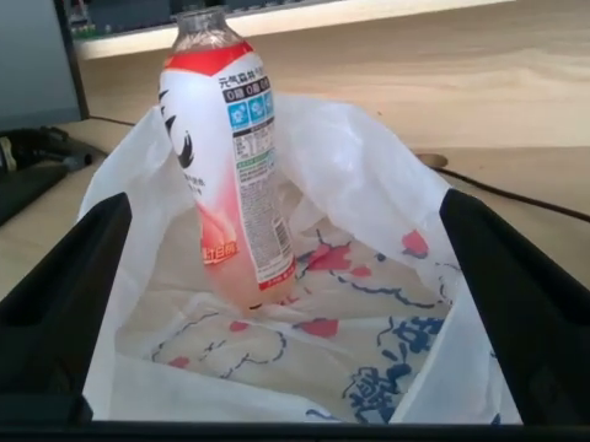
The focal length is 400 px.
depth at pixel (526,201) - 358 mm
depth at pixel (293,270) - 282 mm
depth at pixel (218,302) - 289 mm
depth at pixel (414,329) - 249 mm
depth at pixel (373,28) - 416 mm
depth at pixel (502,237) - 101 mm
